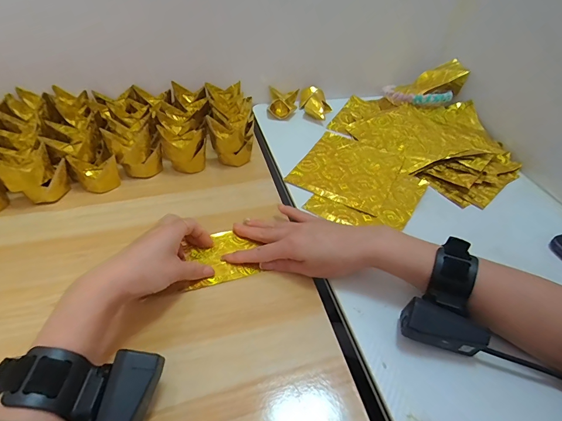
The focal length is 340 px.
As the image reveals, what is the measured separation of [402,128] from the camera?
21.71 inches

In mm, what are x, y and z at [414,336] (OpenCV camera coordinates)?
(119, 112, 294)

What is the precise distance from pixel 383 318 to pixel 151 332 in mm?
222

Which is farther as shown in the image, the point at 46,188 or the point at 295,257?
the point at 46,188

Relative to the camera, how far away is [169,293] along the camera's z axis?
0.346 meters

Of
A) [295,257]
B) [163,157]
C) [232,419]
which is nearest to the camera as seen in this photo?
[232,419]

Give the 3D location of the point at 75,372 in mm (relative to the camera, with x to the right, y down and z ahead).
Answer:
(-138, 108, 231)

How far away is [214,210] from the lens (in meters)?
0.452

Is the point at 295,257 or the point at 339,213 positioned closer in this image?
the point at 295,257

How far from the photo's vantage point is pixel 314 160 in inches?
20.10

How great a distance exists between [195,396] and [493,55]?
605 millimetres

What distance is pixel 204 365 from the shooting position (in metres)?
0.299

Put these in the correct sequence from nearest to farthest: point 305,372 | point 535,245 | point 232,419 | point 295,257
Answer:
point 232,419 → point 305,372 → point 295,257 → point 535,245

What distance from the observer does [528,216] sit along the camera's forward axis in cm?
43.8

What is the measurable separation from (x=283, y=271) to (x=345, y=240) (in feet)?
0.276

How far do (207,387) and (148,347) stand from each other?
0.065m

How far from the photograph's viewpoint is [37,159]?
417 millimetres

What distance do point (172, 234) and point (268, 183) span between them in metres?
0.184

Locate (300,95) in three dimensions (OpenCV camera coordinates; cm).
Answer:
(3.9, -21.7, 63.6)

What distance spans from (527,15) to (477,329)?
33.7 centimetres

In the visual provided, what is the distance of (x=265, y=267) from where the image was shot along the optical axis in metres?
0.373

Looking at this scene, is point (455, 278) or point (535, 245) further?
point (535, 245)

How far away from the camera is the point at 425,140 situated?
0.527 metres
